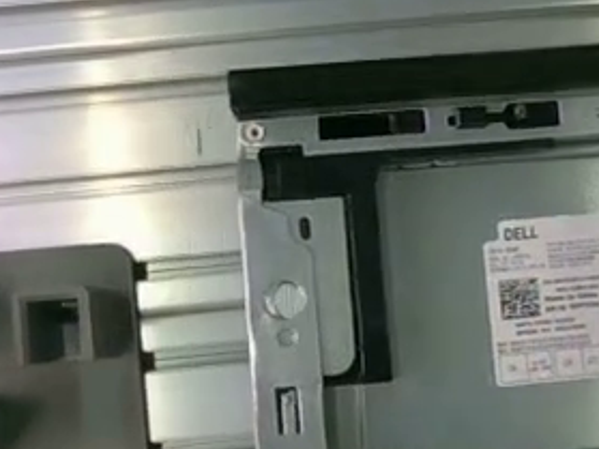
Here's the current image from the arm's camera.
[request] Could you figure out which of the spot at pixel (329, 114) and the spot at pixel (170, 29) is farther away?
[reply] the spot at pixel (170, 29)
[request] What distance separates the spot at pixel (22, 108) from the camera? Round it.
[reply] about 38 cm
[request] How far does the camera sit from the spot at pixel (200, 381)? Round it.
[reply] about 37 cm
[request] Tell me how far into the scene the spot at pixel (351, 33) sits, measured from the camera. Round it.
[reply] about 39 cm
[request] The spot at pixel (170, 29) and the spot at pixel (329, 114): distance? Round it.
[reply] about 20 cm
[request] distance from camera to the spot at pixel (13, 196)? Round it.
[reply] about 38 cm
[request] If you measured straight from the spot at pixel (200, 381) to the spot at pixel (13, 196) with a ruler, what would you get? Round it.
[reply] about 12 cm
